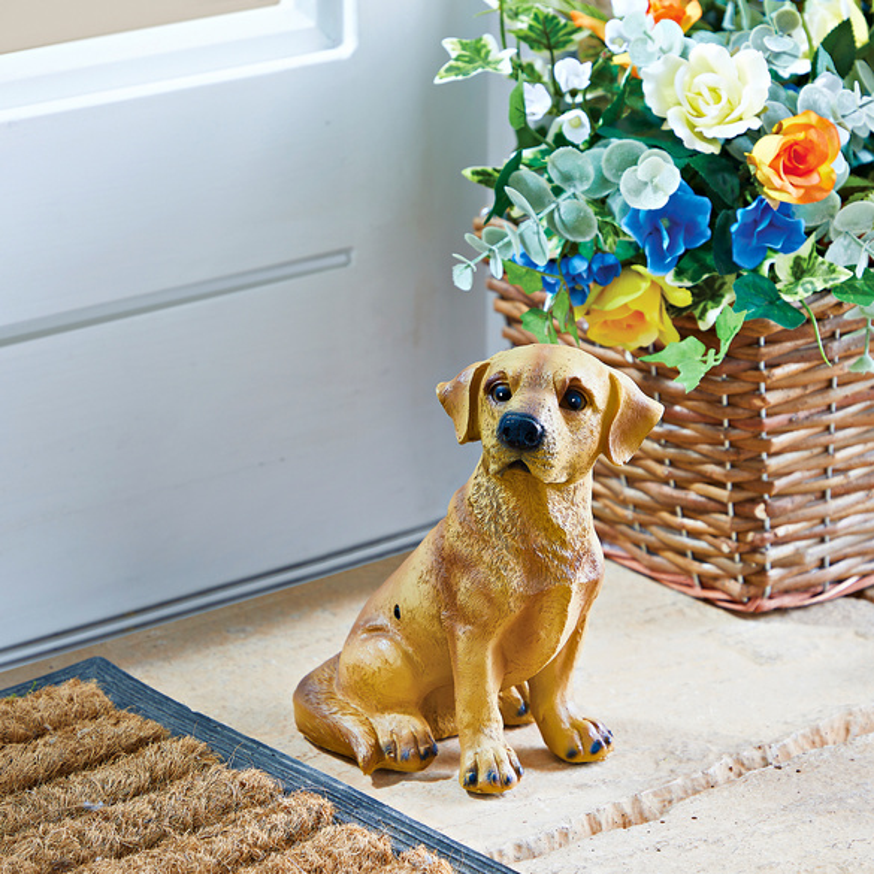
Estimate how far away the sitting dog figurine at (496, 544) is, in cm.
177.2
